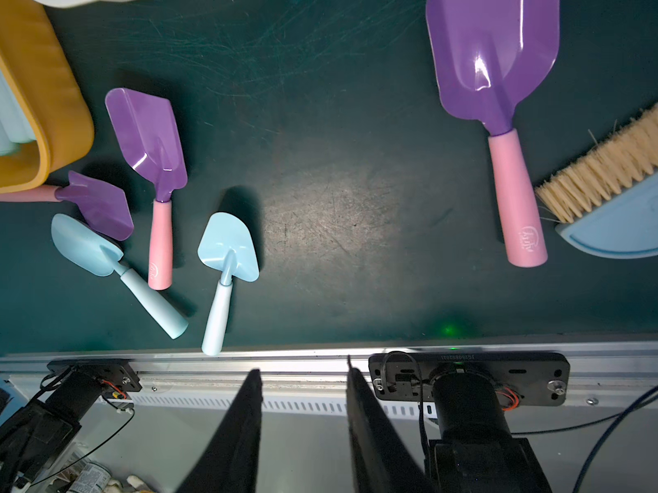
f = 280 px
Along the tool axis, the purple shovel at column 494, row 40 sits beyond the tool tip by 151 mm.
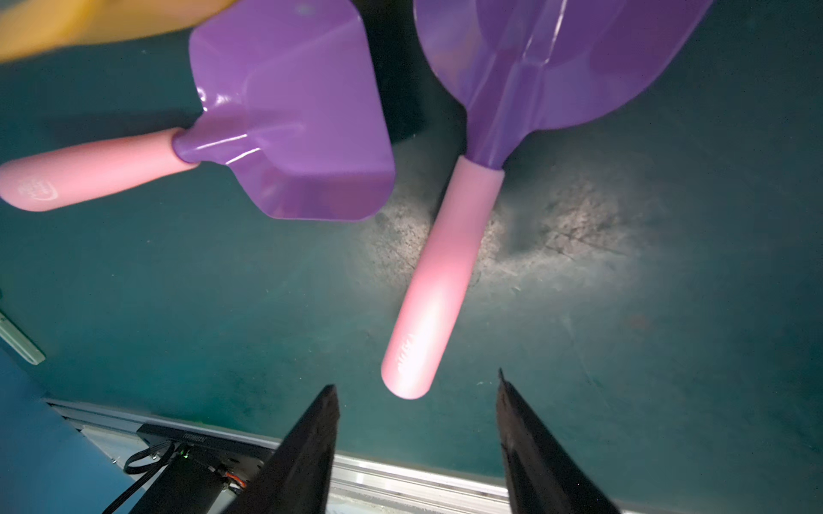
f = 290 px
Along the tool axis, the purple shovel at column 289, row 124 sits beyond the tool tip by 55 mm.
